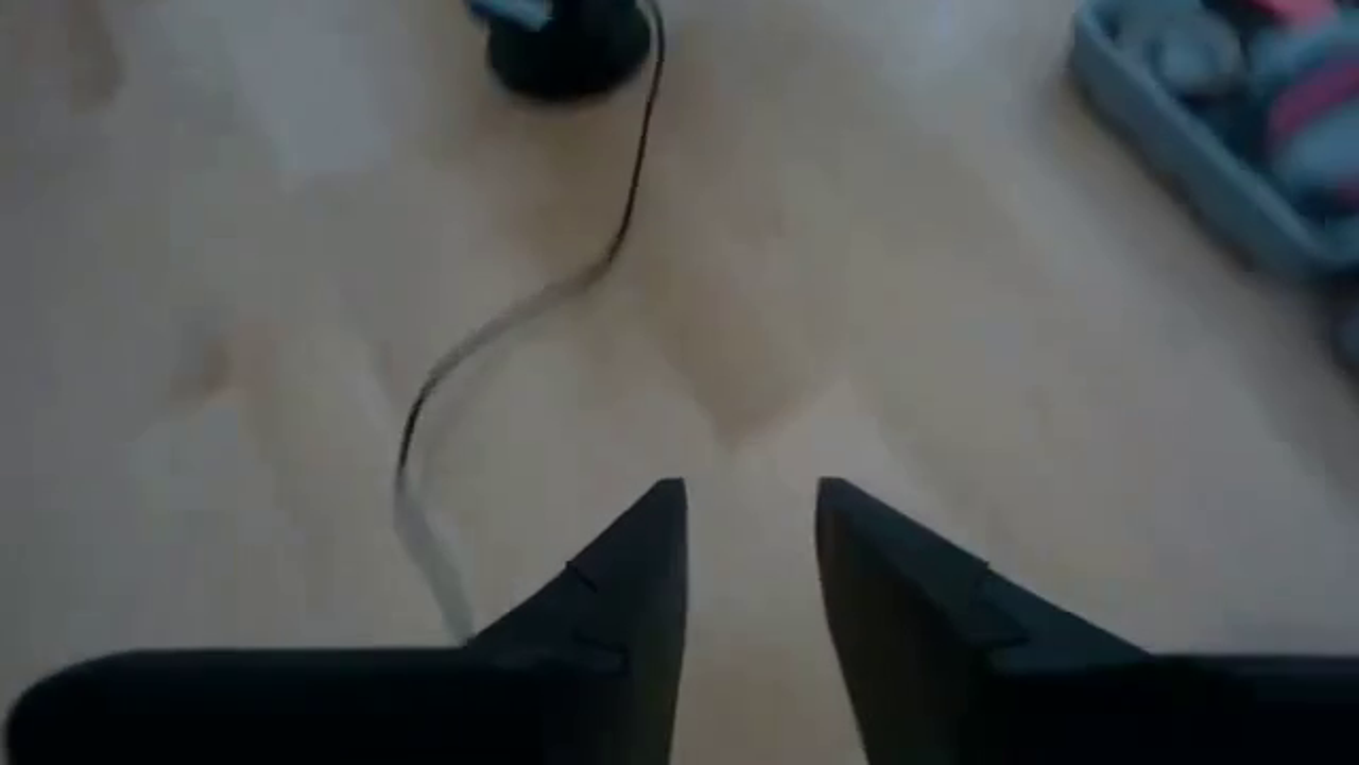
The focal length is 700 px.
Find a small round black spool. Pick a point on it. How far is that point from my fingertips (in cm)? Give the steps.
Where the fingertips would meet: at (754, 504), depth ≈ 10.9 cm
Small round black spool: at (563, 62), depth ≈ 26.5 cm
Ahead = object depth − fingertip depth = 26.5 − 10.9 = 15.6 cm
Right of the fingertips ≈ -5.8 cm
Down from the fingertips ≈ -14.3 cm
Distance = √(ahead² + right² + down²) = √(15.6² + (-5.8)² + (-14.3)²) = 21.9 cm
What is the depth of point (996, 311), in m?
0.225
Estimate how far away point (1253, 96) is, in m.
0.227
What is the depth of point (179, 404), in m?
0.227
